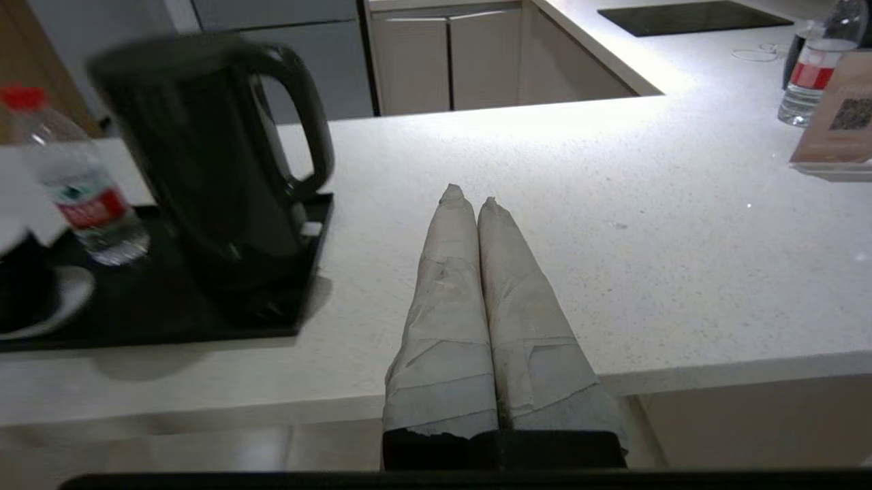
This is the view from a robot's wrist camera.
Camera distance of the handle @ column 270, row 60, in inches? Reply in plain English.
Seen from the camera, the handle @ column 270, row 60 lies at a depth of 14.3 inches.
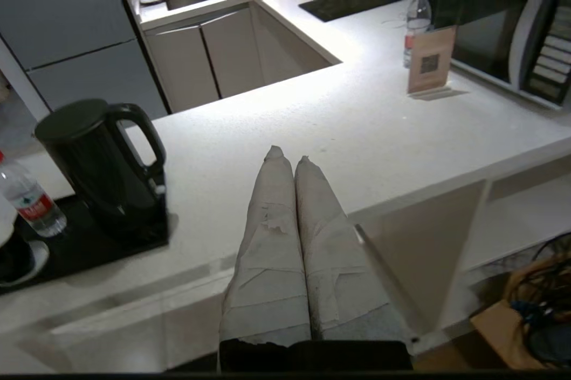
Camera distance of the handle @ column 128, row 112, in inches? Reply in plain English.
Seen from the camera, the handle @ column 128, row 112 lies at a depth of 23.1 inches.
